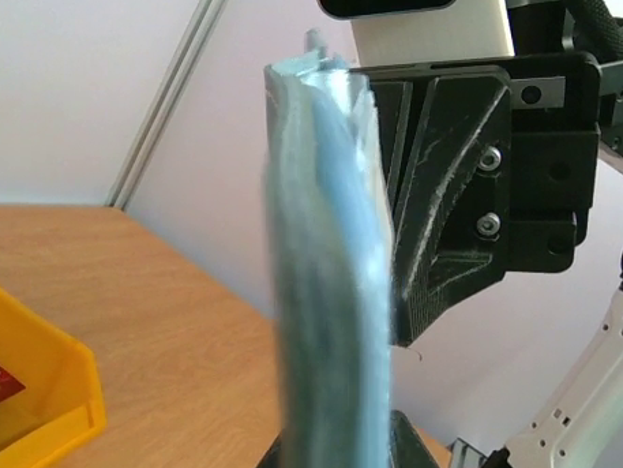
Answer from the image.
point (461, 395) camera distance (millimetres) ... 802
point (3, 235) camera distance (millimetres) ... 694
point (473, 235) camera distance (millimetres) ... 160
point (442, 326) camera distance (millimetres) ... 807
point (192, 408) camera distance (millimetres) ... 566
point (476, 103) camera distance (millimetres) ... 143
